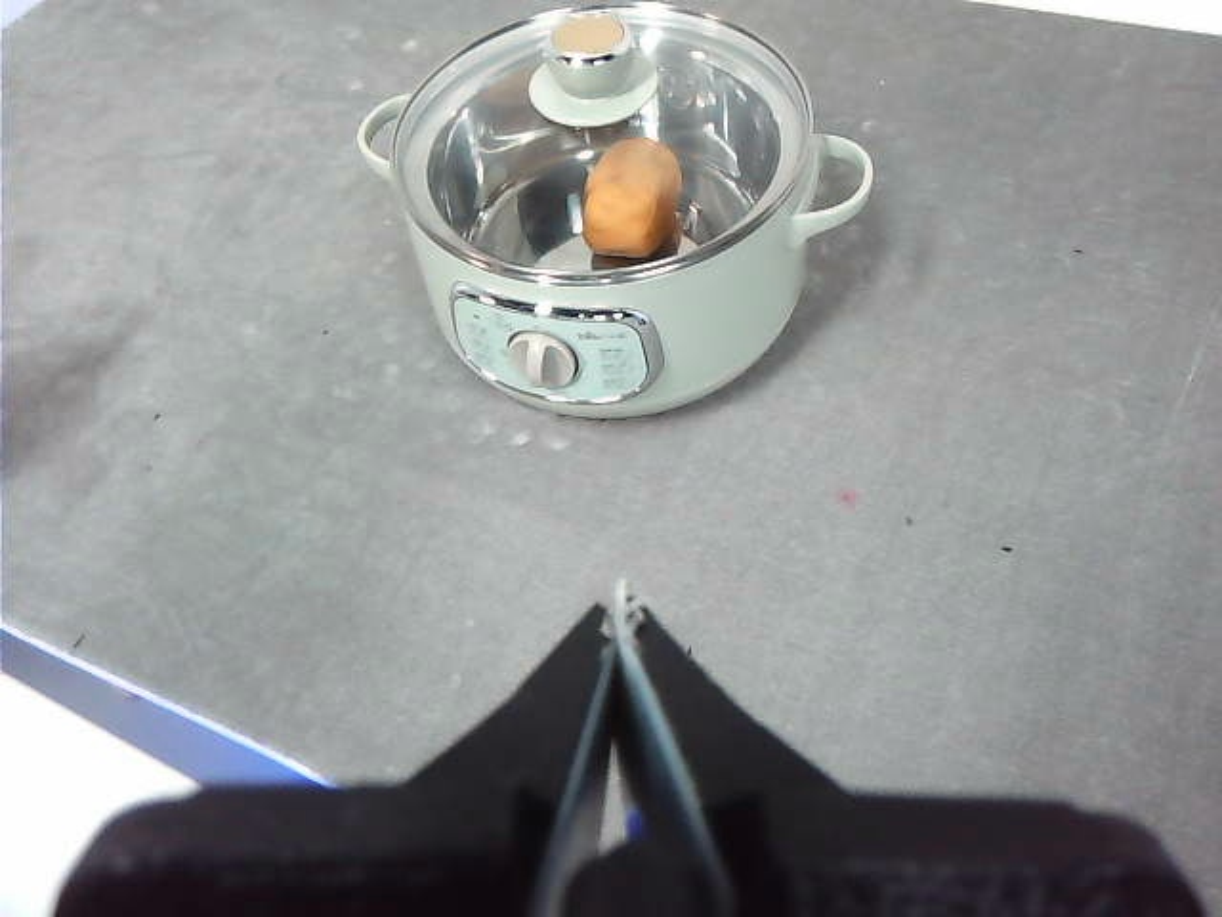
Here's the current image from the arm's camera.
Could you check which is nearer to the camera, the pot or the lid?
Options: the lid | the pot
the pot
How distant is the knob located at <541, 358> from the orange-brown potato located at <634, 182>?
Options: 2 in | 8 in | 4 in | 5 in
5 in
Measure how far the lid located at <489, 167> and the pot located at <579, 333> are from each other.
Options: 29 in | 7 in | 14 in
7 in
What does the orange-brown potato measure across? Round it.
2 in
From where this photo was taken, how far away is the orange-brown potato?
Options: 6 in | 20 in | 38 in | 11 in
20 in
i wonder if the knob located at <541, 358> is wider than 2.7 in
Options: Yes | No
No
